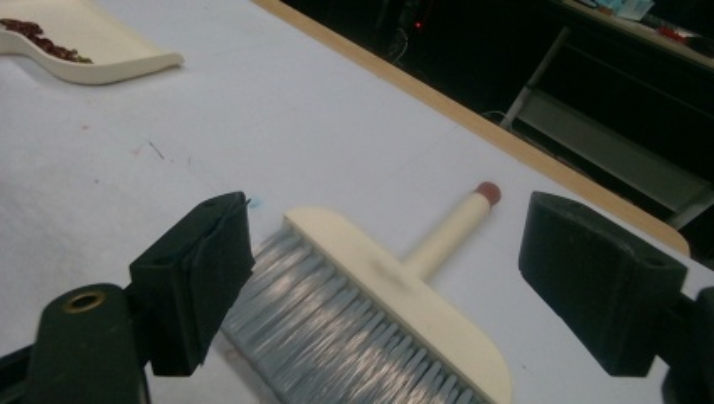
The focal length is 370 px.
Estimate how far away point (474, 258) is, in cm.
27.8
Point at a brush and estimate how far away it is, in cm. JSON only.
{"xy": [347, 334], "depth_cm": 19.1}
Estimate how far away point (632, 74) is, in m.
1.29
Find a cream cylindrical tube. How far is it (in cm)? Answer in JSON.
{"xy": [457, 226], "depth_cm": 26.8}
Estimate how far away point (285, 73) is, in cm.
40.5
